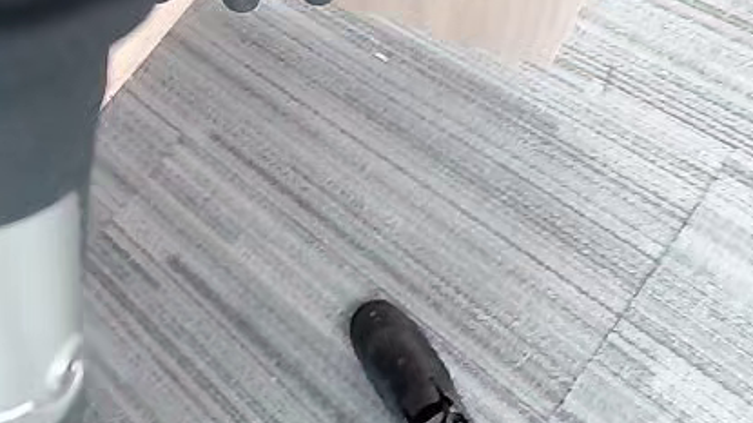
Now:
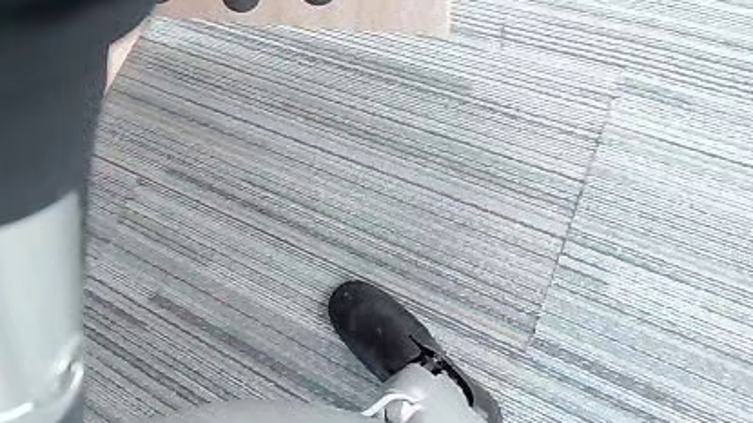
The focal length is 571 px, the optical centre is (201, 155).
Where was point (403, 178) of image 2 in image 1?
[459, 207]
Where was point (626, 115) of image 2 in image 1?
[723, 201]
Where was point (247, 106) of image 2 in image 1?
[308, 88]
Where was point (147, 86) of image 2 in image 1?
[208, 41]
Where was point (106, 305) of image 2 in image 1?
[122, 255]
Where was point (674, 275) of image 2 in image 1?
[727, 383]
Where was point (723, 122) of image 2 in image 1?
out of view
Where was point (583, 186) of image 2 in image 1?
[656, 265]
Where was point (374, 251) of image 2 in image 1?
[410, 274]
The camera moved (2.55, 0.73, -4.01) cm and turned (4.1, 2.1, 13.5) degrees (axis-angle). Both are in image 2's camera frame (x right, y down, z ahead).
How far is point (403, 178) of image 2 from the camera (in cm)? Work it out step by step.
Same point in image 1: (459, 207)
Lens distortion: small
Without the rotation = (459, 207) rotated by (-4.1, -2.1, -13.5) degrees = (445, 188)
Shift in x = 445 - 403 = 42 px
Pixels from centre = 445 - 201 = 244 px
Depth = (focal length · move right - pixels from centre · move ahead) / shift = (571 · 2.55 - 244 · (-4.01)) / 42 = (1456.05 - (-978.44)) / 42 = 2434.49 / 42 = 58.0 cm
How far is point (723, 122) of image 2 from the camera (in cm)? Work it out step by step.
Same point in image 1: out of view, so can't triangulate
Depth by eye ≈ 52.1 cm
